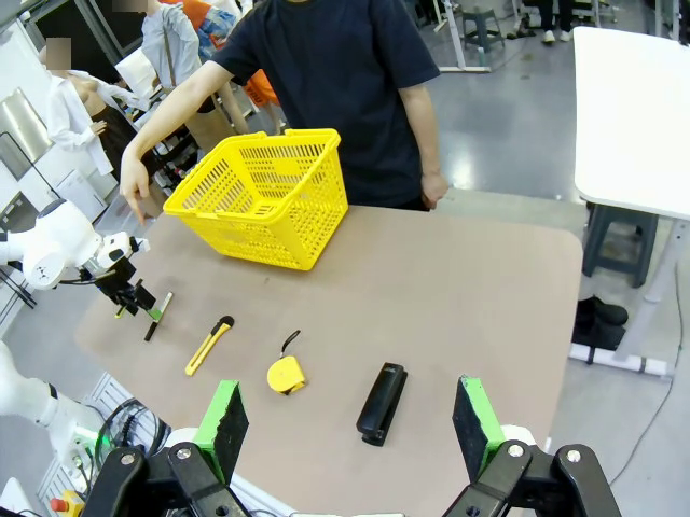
The stapler at x=382, y=402 is at a depth of 0.52 meters.
The estimated distance from point x=367, y=283 to the stapler at x=382, y=402 is 0.25 meters.
From point x=106, y=204 to point x=492, y=138 it is 4.14 meters.
In this image, the depth of point x=106, y=204 is roughly 3.99 meters.
Point x=26, y=175 has a depth from the camera of 3.17 meters.
Measured point to point, point x=127, y=42 and point x=616, y=318 are 5.31 meters apart.
From where the picture was taken, point x=367, y=283 is about 0.71 meters away.
